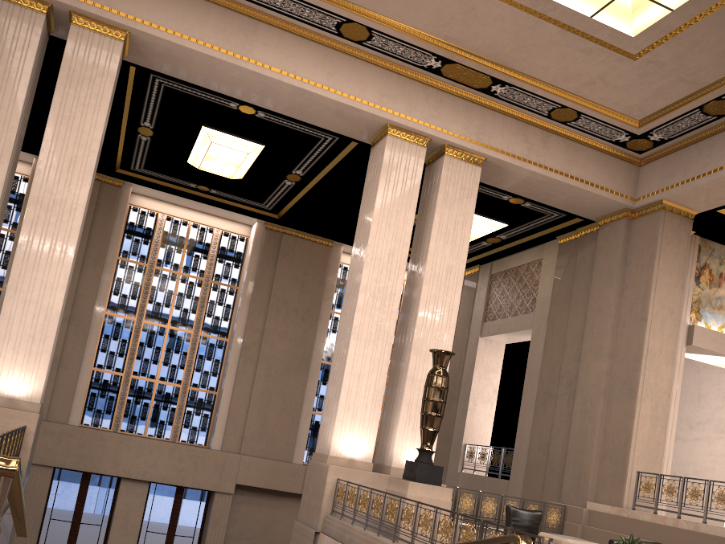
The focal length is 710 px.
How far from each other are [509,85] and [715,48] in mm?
2878

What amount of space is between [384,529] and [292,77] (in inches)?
262

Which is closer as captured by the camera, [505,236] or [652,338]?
[652,338]

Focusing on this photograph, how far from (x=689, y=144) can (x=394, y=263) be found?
5.34m

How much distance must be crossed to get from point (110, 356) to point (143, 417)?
1621 millimetres

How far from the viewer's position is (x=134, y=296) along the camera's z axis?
16.7 m

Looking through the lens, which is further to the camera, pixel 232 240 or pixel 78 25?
pixel 232 240

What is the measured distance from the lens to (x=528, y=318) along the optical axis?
607 inches

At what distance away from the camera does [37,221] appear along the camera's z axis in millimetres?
9385

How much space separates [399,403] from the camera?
431 inches

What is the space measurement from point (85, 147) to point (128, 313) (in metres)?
7.54

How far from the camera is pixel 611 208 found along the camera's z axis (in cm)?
1321

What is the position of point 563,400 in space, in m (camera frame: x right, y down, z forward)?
(3.82, 2.44, 13.38)

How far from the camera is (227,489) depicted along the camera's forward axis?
15734 millimetres

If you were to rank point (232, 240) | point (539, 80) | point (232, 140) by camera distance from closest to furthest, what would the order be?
point (539, 80) < point (232, 140) < point (232, 240)

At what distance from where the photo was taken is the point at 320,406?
18.0 meters

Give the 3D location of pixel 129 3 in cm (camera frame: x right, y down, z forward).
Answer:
(-320, -365, 1020)

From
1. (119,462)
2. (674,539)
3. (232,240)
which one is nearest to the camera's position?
(674,539)

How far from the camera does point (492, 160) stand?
12169 mm

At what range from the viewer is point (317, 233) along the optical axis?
17753 millimetres

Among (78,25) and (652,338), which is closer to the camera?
(78,25)

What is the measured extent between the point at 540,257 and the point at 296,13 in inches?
302

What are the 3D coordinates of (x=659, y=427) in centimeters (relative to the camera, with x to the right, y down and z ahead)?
(496, 260, 1172)
